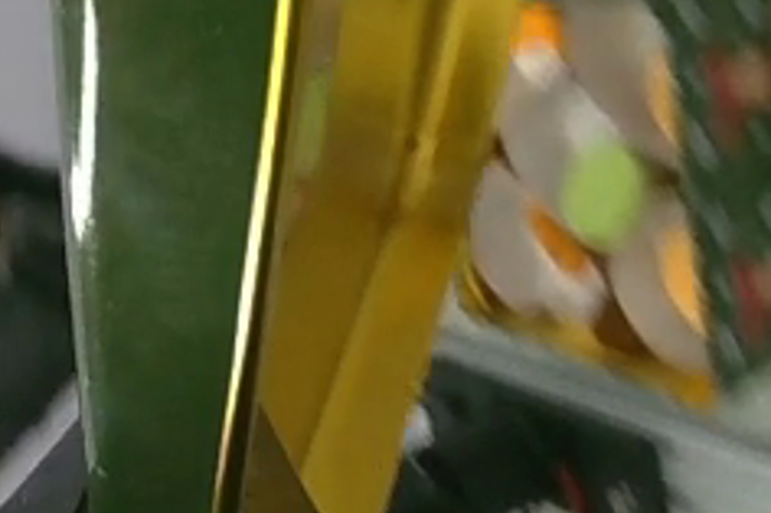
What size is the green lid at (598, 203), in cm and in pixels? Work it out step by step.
Physical span ≈ 4.5 cm
Endpoints: (581, 238), (626, 148)
Span in the image = √((626 - 581)² + (238 - 148)²) = 101 px
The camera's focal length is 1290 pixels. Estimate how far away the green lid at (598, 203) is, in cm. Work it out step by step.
Distance = focal length · physical span / span in the image = 1290 · 4.5 / 101 = 57.5 cm
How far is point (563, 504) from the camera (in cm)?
70.8
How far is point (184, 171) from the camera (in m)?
0.075
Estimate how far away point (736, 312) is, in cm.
48.7
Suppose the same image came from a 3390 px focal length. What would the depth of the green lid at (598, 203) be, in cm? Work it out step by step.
Distance = focal length · physical span / span in the image = 3390 · 4.5 / 101 = 151.0 cm
